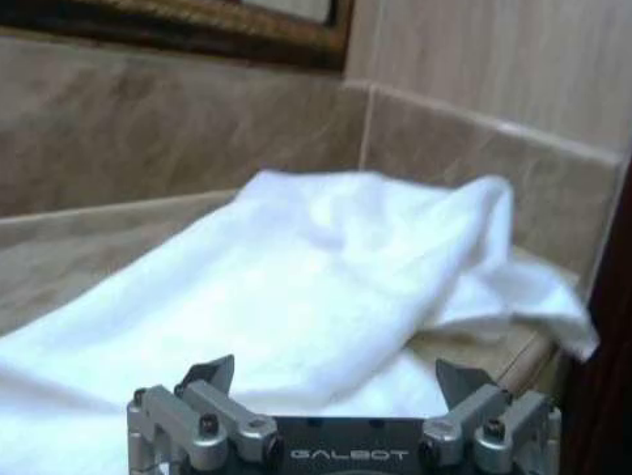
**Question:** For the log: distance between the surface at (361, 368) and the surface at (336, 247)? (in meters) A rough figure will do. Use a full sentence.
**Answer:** Measured point to point, the surface at (361, 368) and the surface at (336, 247) are 0.13 m apart.

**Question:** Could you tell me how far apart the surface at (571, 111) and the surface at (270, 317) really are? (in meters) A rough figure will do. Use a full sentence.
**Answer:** Measured in 3D, the distance from the surface at (571, 111) to the surface at (270, 317) is 0.44 m.

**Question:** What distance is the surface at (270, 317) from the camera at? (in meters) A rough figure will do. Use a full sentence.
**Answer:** The distance between the camera and the surface at (270, 317) comes out to 0.27 m.

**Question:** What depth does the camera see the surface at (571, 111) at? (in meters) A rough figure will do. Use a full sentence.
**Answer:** The distance between the camera and the surface at (571, 111) comes out to 0.52 m.

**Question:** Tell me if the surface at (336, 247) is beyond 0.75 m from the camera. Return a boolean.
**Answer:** false

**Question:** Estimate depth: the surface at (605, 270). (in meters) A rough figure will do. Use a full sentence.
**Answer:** Measured from the camera, the surface at (605, 270) is 0.49 m away.

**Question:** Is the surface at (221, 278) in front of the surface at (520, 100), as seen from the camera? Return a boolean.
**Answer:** true

